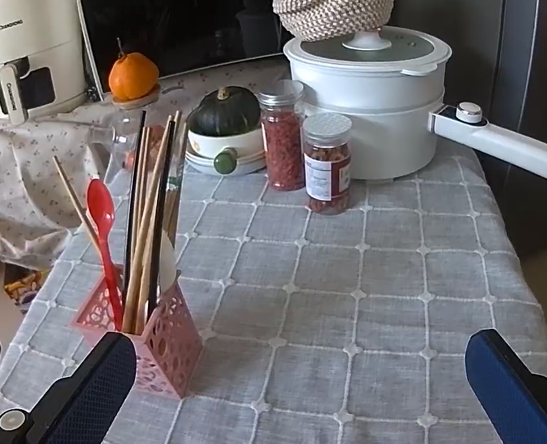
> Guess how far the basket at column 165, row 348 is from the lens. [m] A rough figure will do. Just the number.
0.31
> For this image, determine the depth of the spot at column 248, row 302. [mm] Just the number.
411
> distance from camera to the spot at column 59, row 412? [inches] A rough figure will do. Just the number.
3
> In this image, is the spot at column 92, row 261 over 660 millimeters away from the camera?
No
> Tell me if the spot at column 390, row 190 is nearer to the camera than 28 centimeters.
No
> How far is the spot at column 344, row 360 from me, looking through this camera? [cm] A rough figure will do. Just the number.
34
